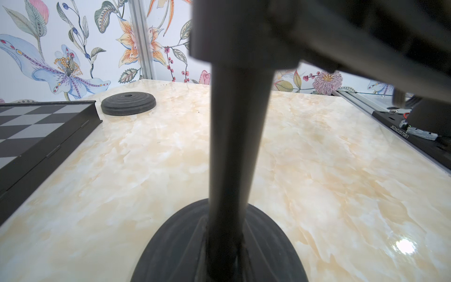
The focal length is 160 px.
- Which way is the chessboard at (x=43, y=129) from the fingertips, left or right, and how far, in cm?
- For the chessboard at (x=43, y=129): 22.2 cm to the left.
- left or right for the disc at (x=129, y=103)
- Left, no doubt.
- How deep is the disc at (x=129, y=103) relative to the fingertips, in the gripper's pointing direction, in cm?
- About 27.1 cm, forward only.
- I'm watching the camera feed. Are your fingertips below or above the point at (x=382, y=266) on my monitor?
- In the photo, the fingertips are above the point at (x=382, y=266).
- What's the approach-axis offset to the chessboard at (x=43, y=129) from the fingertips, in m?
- The chessboard at (x=43, y=129): 0.115 m.
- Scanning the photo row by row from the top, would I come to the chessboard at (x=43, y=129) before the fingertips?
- Yes.
